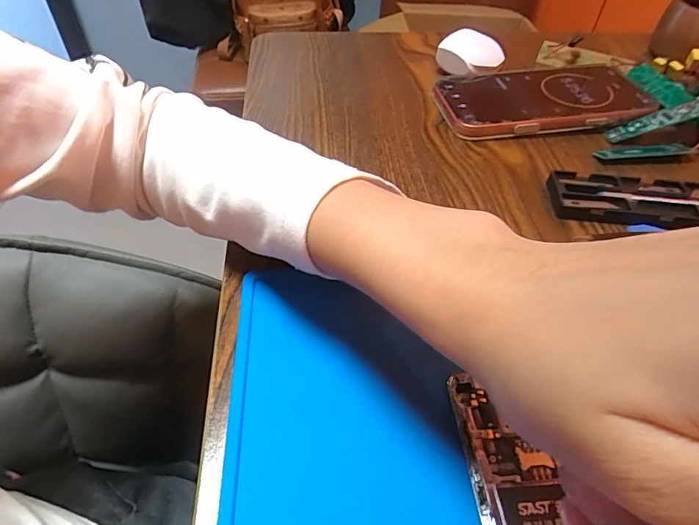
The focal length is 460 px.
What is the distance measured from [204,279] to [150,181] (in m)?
0.19

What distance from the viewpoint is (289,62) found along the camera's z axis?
42.5cm

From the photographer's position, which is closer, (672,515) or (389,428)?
(672,515)

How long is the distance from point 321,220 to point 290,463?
0.10 metres

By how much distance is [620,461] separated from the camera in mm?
86

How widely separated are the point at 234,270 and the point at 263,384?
0.07m

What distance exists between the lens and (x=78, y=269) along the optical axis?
0.41 m

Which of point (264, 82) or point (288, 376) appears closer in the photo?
point (288, 376)

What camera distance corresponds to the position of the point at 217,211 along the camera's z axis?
21.7 centimetres

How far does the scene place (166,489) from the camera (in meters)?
0.39

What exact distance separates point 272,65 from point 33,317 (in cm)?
30.6

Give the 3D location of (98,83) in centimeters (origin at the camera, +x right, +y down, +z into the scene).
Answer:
(-12.7, -9.0, 23.2)

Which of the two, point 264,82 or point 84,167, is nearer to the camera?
point 84,167

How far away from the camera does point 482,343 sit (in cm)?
12.4

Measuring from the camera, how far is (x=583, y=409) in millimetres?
92

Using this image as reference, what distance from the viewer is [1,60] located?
20.0 centimetres

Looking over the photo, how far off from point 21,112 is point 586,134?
14.46 inches

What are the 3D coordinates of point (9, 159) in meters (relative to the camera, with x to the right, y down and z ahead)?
(-0.155, -0.047, 0.210)

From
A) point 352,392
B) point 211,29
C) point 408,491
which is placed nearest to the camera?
point 408,491

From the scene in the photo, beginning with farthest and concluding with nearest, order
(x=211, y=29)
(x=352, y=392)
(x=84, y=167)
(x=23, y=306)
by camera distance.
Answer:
1. (x=211, y=29)
2. (x=23, y=306)
3. (x=84, y=167)
4. (x=352, y=392)

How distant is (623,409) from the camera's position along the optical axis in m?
0.09

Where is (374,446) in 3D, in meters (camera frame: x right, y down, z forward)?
(0.010, 0.074, 0.184)

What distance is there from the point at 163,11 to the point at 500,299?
1.18 m
